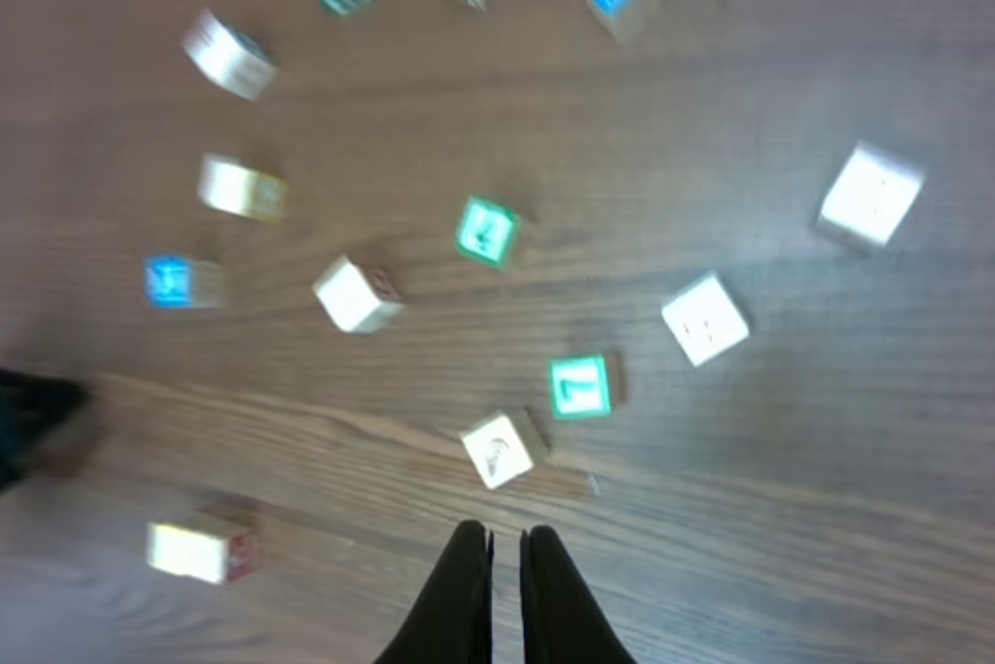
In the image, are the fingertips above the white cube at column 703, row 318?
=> Nope.
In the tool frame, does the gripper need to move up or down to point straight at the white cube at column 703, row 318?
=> The gripper should go down.
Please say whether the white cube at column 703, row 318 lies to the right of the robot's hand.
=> Yep.
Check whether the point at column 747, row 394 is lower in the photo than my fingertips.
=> Nope.
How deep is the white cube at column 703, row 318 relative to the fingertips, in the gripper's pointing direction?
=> That'd be 18.5cm.
